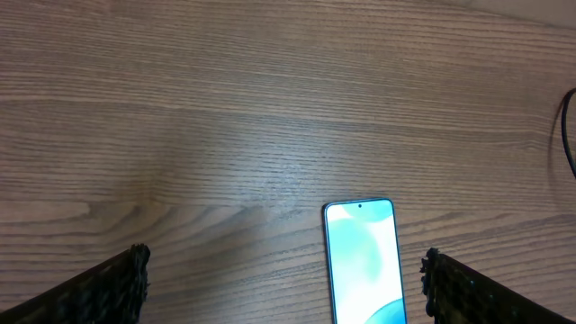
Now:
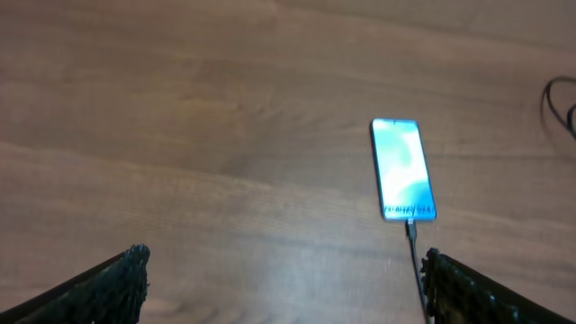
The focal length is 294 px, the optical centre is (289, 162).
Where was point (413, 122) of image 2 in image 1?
[386, 200]
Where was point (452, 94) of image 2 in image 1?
[442, 130]
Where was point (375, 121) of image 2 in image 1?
[329, 206]
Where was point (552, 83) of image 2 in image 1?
[569, 95]
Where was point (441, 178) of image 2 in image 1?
[418, 282]
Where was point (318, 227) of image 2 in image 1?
out of view
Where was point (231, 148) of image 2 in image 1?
hidden
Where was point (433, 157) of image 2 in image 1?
[409, 249]
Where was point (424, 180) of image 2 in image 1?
[396, 302]
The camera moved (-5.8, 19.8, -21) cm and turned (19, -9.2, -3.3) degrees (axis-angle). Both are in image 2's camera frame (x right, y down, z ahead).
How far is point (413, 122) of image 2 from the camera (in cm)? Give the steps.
Same point in image 1: (386, 200)
Lens distortion: small
Corrected for the turn = (386, 200) rotated by (-19, 9.2, 3.3) degrees = (451, 324)
Shift in y = 324 − 122 = 202 px
Pixels from centre = 324 − 162 = 162 px
Depth = (focal length × move down − pixels from centre × move ahead) ÷ shift = (294 × 19.8 − 162 × (-21)) ÷ 202 = (5821.2 − (-3402)) ÷ 202 = 9223.2 ÷ 202 = 45.7 cm
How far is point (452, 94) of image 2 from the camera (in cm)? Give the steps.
Same point in image 1: (442, 130)
Lens distortion: small
Corrected for the turn = (442, 130) rotated by (-19, 9.2, 3.3) degrees = (512, 243)
Shift in y = 243 − 94 = 149 px
Pixels from centre = 243 − 162 = 81 px
Depth = (focal length × move down − pixels from centre × move ahead) ÷ shift = (294 × 19.8 − 81 × (-21)) ÷ 149 = (5821.2 − (-1701)) ÷ 149 = 7522.2 ÷ 149 = 50.5 cm
